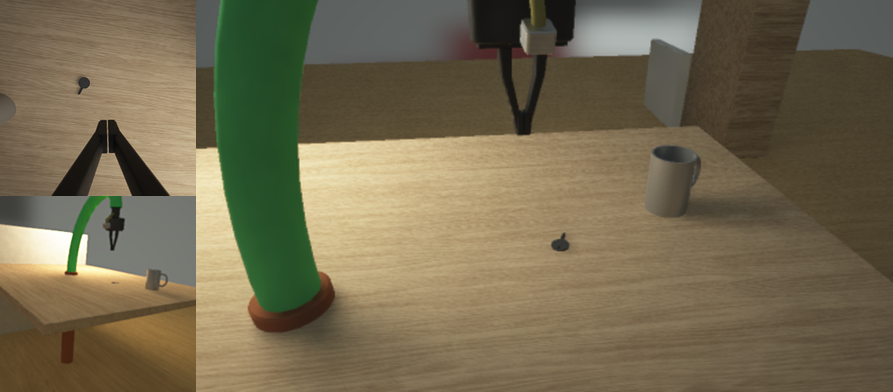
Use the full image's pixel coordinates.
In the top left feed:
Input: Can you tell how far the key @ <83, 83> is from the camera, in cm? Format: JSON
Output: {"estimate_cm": 29}
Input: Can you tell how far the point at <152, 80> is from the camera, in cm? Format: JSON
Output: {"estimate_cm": 28}
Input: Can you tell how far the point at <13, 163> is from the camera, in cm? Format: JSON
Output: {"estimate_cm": 37}
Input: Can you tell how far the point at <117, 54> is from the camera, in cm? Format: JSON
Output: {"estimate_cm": 27}
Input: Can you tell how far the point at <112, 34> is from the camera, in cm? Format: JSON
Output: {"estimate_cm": 26}
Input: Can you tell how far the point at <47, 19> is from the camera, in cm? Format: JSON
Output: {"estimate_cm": 26}
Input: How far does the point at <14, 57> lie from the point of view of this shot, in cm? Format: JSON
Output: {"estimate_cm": 28}
